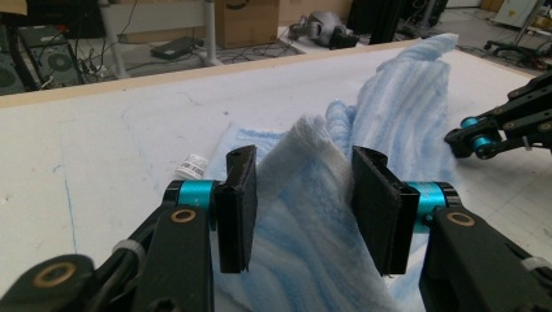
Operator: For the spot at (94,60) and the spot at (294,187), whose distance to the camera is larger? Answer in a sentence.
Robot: When the spot at (94,60) and the spot at (294,187) are compared by camera distance, the farther is the spot at (94,60).
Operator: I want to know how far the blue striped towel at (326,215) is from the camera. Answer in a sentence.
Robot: The distance from the camera to the blue striped towel at (326,215) is 0.103 metres.
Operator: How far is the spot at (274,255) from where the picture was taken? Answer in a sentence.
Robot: From where the picture was taken, the spot at (274,255) is about 0.119 metres away.
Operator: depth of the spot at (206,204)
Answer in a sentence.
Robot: The spot at (206,204) is at a depth of 0.078 metres.
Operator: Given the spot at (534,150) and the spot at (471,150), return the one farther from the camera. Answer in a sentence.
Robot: Checking the spot at (534,150) against the spot at (471,150), the farther from the camera turns out to be the spot at (534,150).
